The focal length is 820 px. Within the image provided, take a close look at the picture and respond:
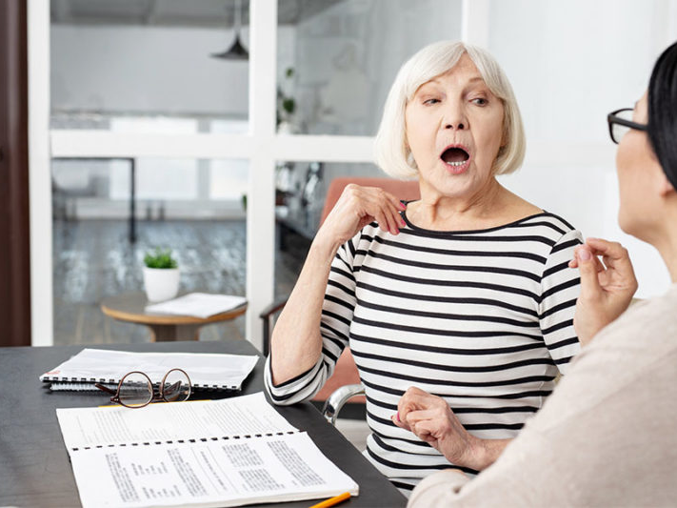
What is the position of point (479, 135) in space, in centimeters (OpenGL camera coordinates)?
(27, 23, -156)

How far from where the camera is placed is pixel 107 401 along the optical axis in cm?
140

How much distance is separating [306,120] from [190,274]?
818 mm

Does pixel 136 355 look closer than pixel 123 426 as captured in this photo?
No

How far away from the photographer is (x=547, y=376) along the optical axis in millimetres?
1498

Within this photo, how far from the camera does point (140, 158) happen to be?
322 cm

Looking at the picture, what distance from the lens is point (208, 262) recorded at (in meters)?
3.47

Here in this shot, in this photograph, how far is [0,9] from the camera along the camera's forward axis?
298cm

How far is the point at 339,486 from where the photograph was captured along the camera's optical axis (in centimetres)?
103

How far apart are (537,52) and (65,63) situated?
1.95 metres

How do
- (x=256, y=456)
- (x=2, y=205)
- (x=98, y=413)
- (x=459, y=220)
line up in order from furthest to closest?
(x=2, y=205) → (x=459, y=220) → (x=98, y=413) → (x=256, y=456)

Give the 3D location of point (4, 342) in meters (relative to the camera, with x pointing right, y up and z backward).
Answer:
(-1.27, -0.34, -3.13)

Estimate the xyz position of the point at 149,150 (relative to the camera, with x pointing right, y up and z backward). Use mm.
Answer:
(-731, 401, -3177)

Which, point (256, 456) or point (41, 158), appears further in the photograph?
point (41, 158)

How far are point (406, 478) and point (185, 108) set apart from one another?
2232 millimetres

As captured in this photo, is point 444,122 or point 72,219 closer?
point 444,122

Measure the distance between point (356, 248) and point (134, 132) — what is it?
72.5 inches

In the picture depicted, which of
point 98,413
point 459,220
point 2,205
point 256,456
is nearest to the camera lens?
point 256,456

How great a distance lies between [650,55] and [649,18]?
0.52 feet

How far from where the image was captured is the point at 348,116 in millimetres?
3398

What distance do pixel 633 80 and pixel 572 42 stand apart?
0.31m

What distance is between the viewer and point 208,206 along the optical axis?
3.50m

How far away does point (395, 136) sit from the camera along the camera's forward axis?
169cm
